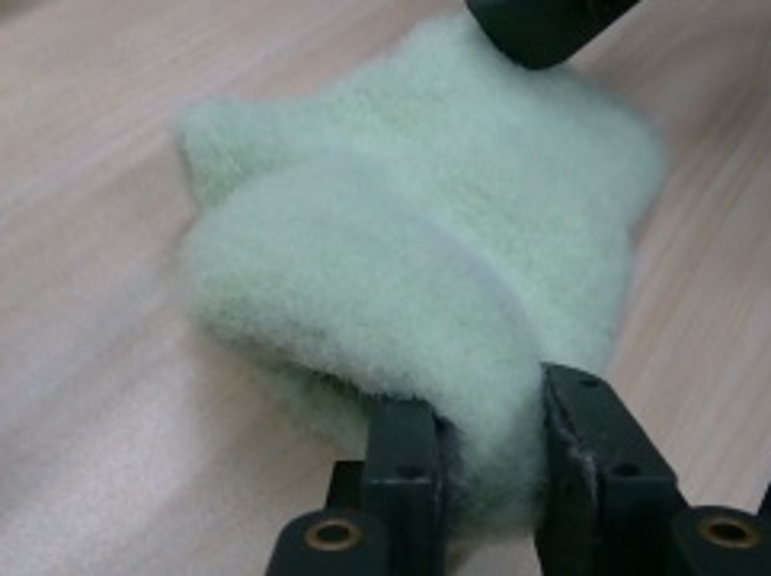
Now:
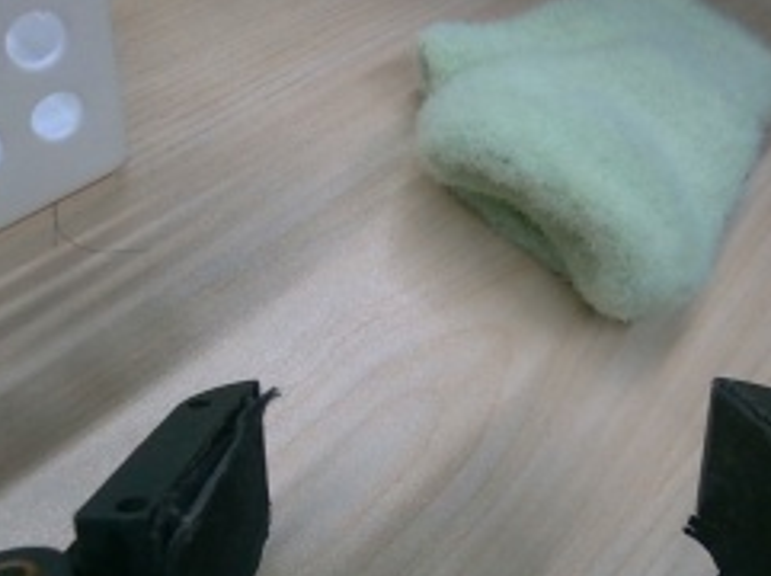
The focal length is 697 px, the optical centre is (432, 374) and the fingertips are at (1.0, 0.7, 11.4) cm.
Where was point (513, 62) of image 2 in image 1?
[315, 168]
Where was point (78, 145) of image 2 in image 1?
out of view
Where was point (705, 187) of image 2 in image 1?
[568, 360]
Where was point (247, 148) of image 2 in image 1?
out of view
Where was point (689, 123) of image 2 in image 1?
[544, 261]
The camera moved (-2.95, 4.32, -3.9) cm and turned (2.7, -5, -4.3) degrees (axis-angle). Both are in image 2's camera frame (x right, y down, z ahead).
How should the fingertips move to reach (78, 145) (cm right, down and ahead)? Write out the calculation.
Match in image 1: out of view, so can't triangulate
Estimated depth: about 12.8 cm
Right of the camera = (x - centre x) * depth / focal length = (78 - 432) * 12.8 / 697 = -6.5 cm
Down from the camera = (y - centre y) * depth / focal length = (145 - 374) * 12.8 / 697 = -4.2 cm
Offset = (right, down, depth) - fingertips = (-6.5, -4.2, 12.8) - (1.0, 0.7, 11.4) = (-7.5, -4.9, 1.4) cm
Is that point where the fingertips would close? no
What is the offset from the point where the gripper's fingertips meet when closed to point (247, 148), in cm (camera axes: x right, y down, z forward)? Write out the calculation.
Match in image 1: out of view, so can't triangulate
Estimated depth: about 15.4 cm
Right of the camera = (x - centre x) * depth / focal length = (247 - 432) * 15.4 / 697 = -4.1 cm
Down from the camera = (y - centre y) * depth / focal length = (148 - 374) * 15.4 / 697 = -5.0 cm
Offset = (right, down, depth) - fingertips = (-4.1, -5.0, 15.4) - (1.0, 0.7, 11.4) = (-5.1, -5.7, 4.0) cm
Is that point where the fingertips would close? no
